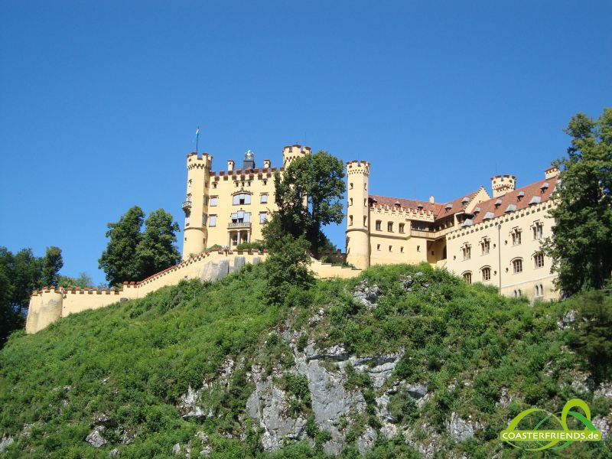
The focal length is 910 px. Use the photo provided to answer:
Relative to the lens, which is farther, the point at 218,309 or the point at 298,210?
the point at 298,210

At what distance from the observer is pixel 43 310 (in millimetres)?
74688

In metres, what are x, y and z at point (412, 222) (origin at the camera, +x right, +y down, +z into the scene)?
(9.36, -0.64, 79.50)

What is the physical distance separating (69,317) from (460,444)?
1556 inches

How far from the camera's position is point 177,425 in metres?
52.1

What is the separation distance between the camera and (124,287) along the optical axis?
75375 millimetres

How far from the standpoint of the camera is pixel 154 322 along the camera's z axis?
6494 cm

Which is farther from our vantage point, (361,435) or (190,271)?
(190,271)

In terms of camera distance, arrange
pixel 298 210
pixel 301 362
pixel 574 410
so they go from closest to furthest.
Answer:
pixel 574 410 < pixel 301 362 < pixel 298 210

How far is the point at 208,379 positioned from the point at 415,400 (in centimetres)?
1289

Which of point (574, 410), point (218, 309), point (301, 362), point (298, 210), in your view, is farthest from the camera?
point (298, 210)

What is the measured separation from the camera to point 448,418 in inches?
1831

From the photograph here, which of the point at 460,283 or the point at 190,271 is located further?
the point at 190,271

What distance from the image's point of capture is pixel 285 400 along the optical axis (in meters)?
50.9

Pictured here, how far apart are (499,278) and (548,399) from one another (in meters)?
22.3

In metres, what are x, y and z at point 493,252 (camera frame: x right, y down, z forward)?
(13.85, 1.67, 67.12)

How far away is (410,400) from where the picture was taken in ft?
160

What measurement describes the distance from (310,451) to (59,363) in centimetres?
2246

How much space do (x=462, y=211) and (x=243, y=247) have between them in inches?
739

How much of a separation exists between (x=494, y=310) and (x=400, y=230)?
2644 cm

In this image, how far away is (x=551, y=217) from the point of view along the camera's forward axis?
5869 cm

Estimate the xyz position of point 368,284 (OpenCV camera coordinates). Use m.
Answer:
(3.88, 3.40, 56.44)

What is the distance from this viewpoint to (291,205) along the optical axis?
76.7m
